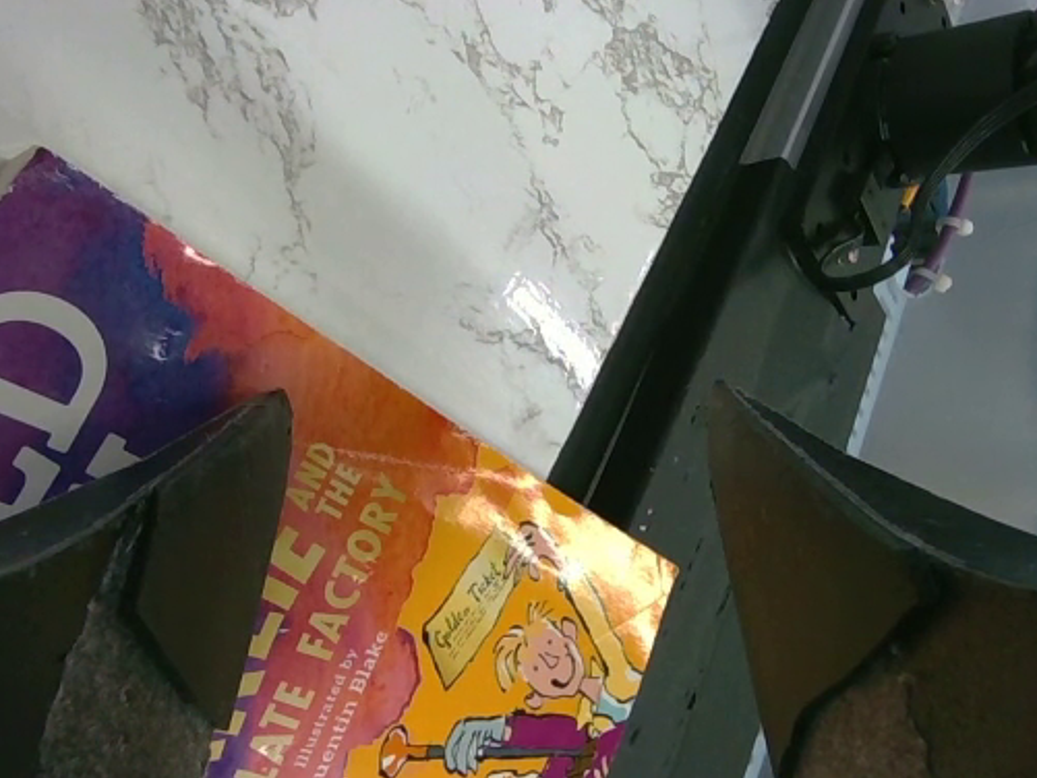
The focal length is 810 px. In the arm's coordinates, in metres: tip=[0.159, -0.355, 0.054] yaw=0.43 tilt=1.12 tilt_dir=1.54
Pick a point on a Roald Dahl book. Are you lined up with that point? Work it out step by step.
Roald Dahl book: pixel (458, 625)
Going straight down, the gripper lands at: (422, 405)
Offset right in the picture ≈ 0.017 m
Offset up in the picture ≈ -0.050 m
Picture right, in the arm's axes = (cos(yaw), sin(yaw)) = (cos(0.43), sin(0.43)) = (0.909, 0.417)
Picture up, in the arm's axes = (-sin(yaw), cos(yaw)) = (-0.417, 0.909)
Move = offset right * picture right + offset up * picture up = 0.017 * (0.909, 0.417) + (-0.050) * (-0.417, 0.909) = (0.036, -0.038) m
Target = tip + move = (0.159, -0.355) + (0.036, -0.038) = (0.195, -0.393) m
Distance to move = sqrt(0.036^2 + (-0.038)^2) = 0.052 m
Lined up (within 0.02 m)? 0.052 >= 0.02, so no
